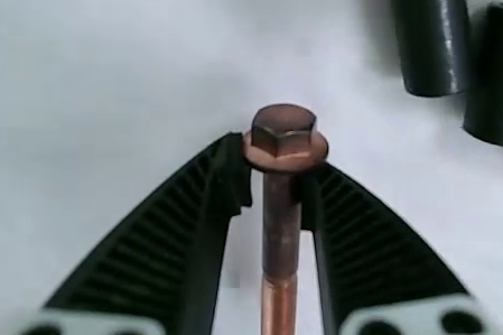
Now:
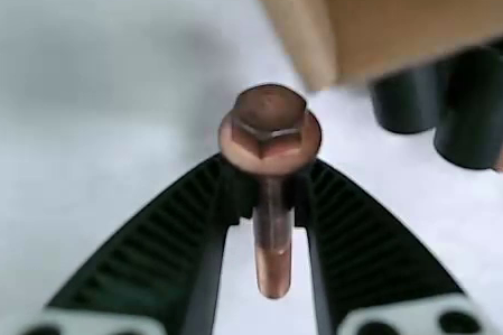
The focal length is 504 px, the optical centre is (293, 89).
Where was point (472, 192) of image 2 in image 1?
[502, 203]
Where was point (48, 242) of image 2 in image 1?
[61, 221]
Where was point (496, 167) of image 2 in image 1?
out of view
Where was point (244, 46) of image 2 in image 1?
[282, 12]
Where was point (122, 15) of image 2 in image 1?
out of view
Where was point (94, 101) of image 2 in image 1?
[135, 59]
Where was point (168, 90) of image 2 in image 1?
[206, 53]
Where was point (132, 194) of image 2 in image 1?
[154, 170]
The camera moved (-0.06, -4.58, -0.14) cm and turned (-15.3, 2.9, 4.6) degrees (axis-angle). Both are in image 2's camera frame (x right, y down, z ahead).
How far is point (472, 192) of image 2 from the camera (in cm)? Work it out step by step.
In image 1: (502, 203)
Lens distortion: small
Corrected for the turn = (502, 203) rotated by (15.3, -2.9, -4.6) degrees = (472, 50)
Disparity in y = 50 - 192 = -142 px
Pixels from centre = 50 - 89 = -39 px
Depth = (focal length · move down - pixels from centre · move ahead) / disparity = (504 · (-4.58) - (-39) · (-0.14)) / (-142) = (-2308.32 - 5.46) / (-142) = -2313.78 / (-142) = 16.3 cm
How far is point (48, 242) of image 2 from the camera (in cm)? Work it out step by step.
In image 1: (61, 221)
Lens distortion: small
Corrected for the turn = (61, 221) rotated by (15.3, -2.9, -4.6) degrees = (45, 104)
Disparity in y = 104 - 242 = -138 px
Pixels from centre = 104 - 89 = 15 px
Depth = (focal length · move down - pixels from centre · move ahead) / disparity = (504 · (-4.58) - 15 · (-0.14)) / (-138) = (-2308.32 - (-2.1)) / (-138) = -2306.22 / (-138) = 16.7 cm
